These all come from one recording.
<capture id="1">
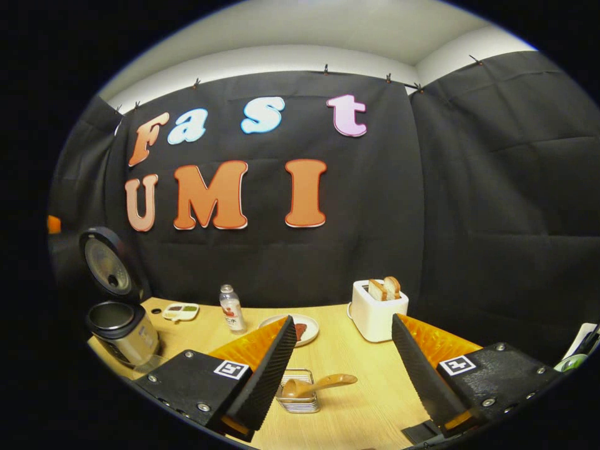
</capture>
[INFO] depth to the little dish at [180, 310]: 0.668 m
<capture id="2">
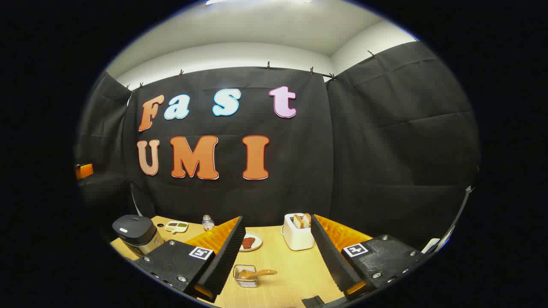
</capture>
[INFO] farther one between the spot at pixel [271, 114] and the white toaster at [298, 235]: The spot at pixel [271, 114]
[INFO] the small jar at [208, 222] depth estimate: 0.557 m
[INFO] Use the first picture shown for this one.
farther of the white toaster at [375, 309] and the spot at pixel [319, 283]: The spot at pixel [319, 283]
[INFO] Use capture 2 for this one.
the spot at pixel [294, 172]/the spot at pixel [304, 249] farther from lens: The spot at pixel [294, 172]
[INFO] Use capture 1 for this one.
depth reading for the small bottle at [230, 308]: 0.546 m
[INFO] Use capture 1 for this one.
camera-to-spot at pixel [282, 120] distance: 0.771 m
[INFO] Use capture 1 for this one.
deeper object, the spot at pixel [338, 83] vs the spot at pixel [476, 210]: The spot at pixel [338, 83]
